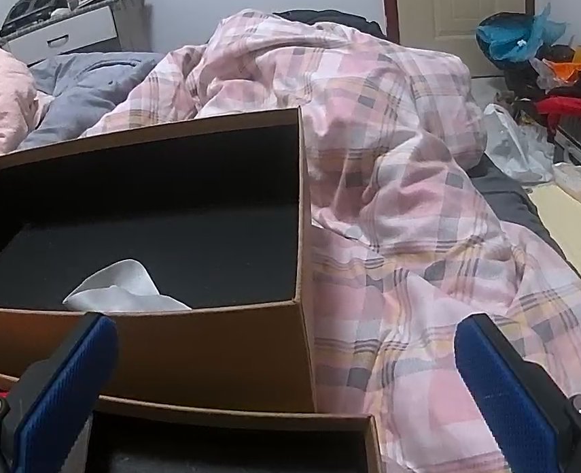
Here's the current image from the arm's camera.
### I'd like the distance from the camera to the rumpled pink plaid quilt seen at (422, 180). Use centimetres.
30.7

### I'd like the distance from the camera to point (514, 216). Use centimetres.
47.0

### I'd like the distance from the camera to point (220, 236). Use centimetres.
32.7

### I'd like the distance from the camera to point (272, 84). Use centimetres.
43.5

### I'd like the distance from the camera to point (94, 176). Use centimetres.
35.1

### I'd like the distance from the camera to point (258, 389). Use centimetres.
17.1

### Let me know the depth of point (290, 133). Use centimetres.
32.4

